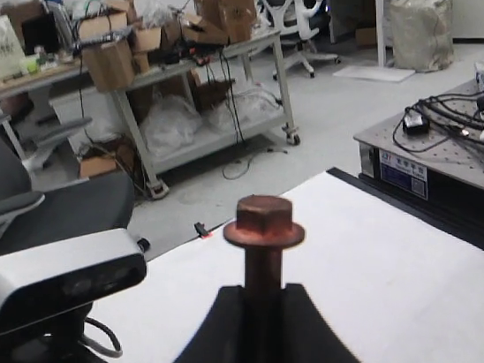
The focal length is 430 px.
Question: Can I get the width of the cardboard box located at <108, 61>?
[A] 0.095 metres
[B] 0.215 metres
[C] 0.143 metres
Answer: B

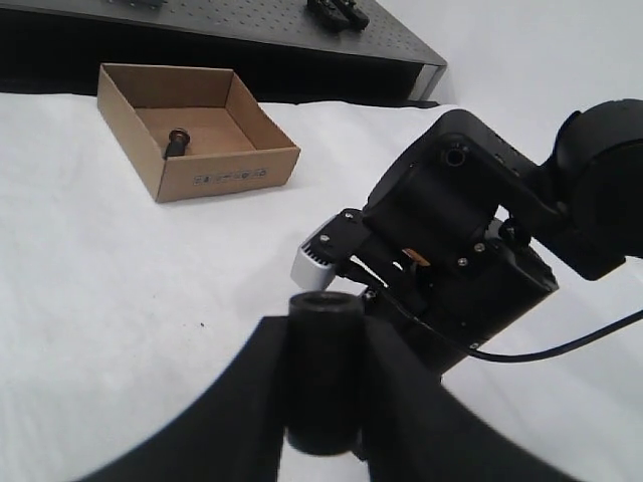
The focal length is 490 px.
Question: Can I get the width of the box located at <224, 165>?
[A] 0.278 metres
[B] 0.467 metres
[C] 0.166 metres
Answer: C

